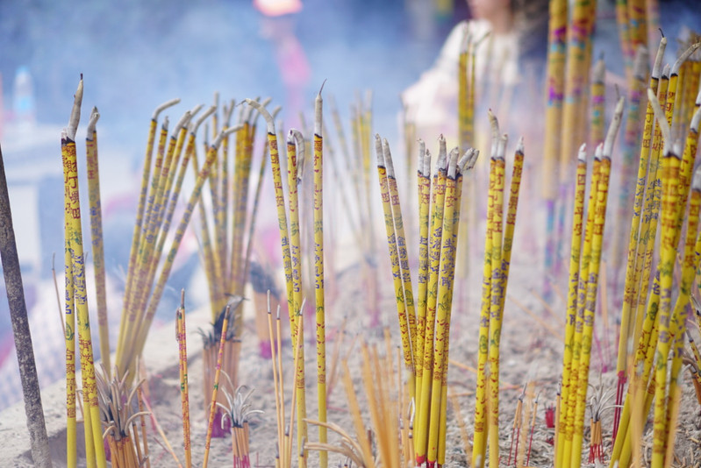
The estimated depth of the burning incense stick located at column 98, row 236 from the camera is 82.3 cm.
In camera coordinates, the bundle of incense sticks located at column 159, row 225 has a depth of 83.1 cm.
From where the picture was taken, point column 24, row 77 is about 121.7 cm away.
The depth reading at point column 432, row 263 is 66.2 cm.
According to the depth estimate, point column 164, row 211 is 84.1 cm from the camera.
